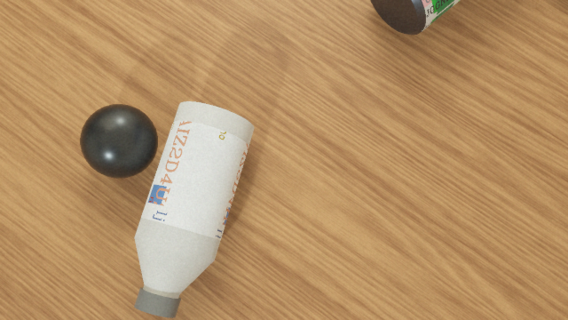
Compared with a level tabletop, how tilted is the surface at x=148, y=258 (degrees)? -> 40 deg.
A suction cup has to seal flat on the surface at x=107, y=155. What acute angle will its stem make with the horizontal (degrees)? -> 55 deg.
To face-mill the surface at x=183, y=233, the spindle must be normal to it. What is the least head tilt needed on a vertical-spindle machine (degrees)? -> 17 deg.
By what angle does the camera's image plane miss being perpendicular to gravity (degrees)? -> 12 deg.
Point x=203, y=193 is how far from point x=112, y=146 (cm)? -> 7.5 cm.
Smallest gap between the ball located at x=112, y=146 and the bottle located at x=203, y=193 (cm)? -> 0.8 cm.
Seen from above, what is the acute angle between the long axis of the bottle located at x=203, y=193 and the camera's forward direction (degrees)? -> 17 deg.
